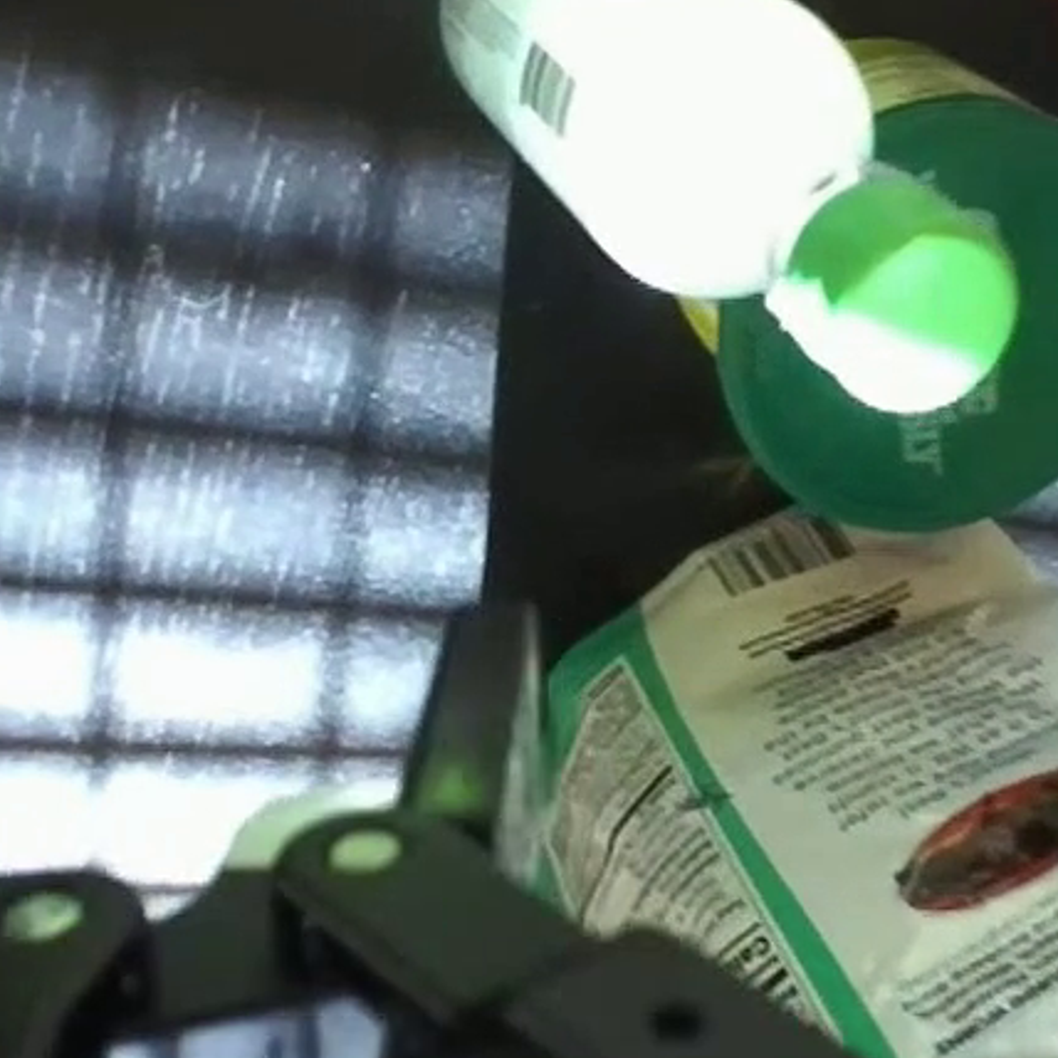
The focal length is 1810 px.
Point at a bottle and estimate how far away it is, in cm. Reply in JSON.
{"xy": [663, 80], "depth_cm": 26.0}
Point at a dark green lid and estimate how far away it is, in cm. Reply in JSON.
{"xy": [938, 470], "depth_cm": 35.2}
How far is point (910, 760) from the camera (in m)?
0.34
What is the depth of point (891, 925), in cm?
30.5
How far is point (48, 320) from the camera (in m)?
0.35
